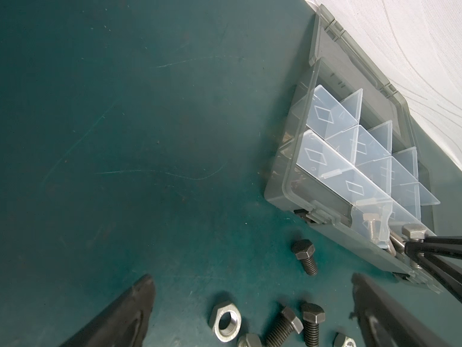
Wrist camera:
how far ahead along the gripper direction is the black bolt located at (302, 247)
Answer in centimetres.
9.7
how far ahead along the gripper direction is the silver nut located at (225, 335)
Answer in centimetres.
3.0
What lateral and vertical jog brings the TCP onto the line toward the silver nut located at (225, 335), in centimetres? Use signs: + is right and down.
-2.1, +9.4
Please say if the black bolt located at (302, 247) is on the left or right of the tool.
right
